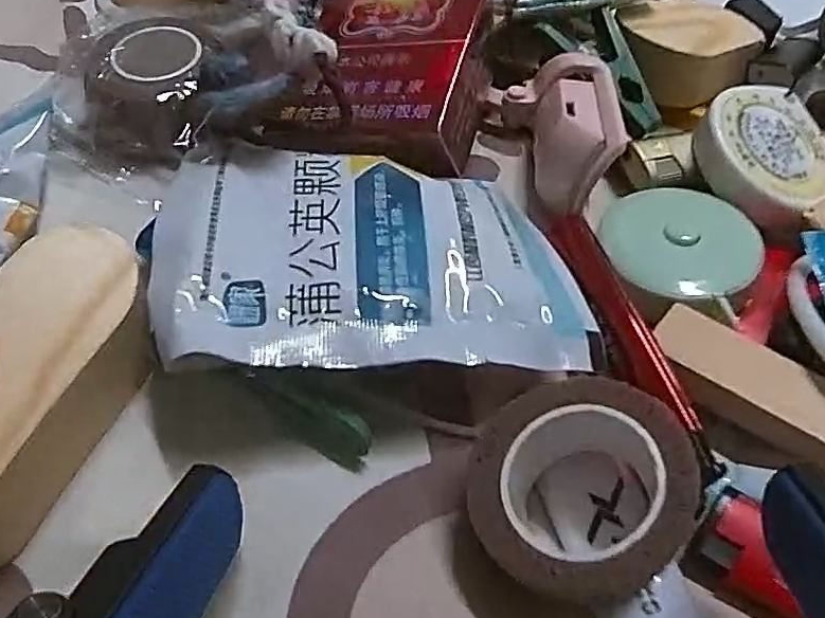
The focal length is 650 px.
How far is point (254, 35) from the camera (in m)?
0.17
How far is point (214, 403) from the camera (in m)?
0.14
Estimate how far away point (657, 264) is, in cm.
17.2
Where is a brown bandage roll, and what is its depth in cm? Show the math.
Pixel: (558, 420)
Edges: (469, 467), (696, 510)
Size in pixels = sqrt((696 - 469)^2 + (510 - 467)^2) = 231 px
Real size: about 4.2 cm
Distance from the camera = focal length * real size / size in pixels = 650 * 4.2 / 231 = 11.8 cm
